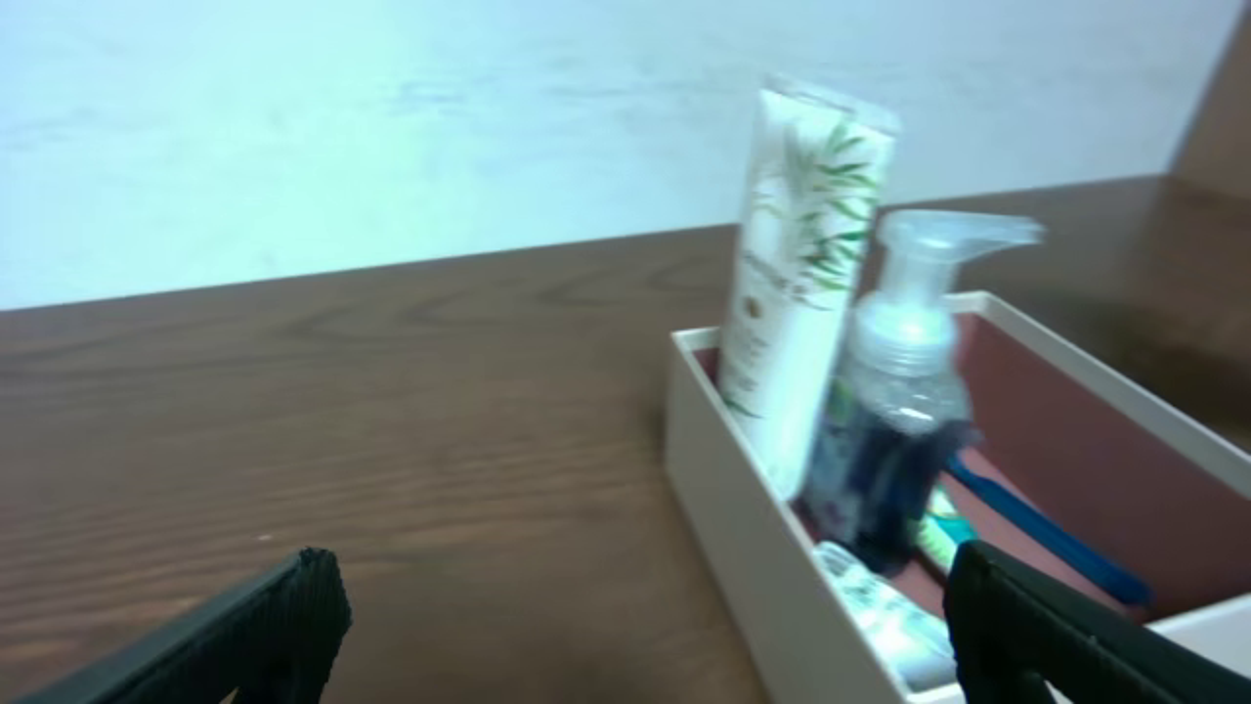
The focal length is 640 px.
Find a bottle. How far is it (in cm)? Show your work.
Position in the image: (896, 423)
Edges: (844, 359), (967, 400)
Apparent span = sqrt((967 - 844)^2 + (400 - 359)^2) = 130 px
Physical span ≈ 5.2 cm
Distance = focal length * physical span / apparent span = 640 * 5.2 / 130 = 25.6 cm
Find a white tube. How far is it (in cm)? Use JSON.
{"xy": [823, 149], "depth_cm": 21.8}
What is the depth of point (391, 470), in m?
0.359
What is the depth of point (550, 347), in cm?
47.0
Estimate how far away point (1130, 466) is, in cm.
28.7
